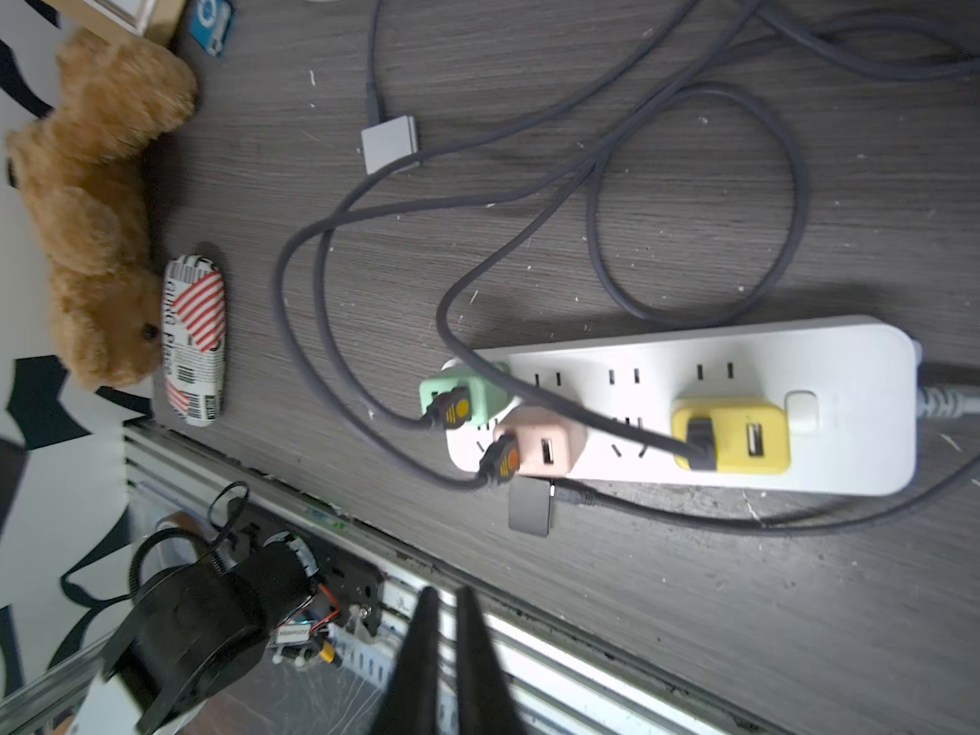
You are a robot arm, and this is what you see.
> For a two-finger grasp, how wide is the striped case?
roughly 2.5 inches
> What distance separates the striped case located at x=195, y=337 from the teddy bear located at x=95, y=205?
roughly 4.9 inches
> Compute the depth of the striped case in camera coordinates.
roughly 15.7 inches
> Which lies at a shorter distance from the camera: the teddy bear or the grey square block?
the grey square block
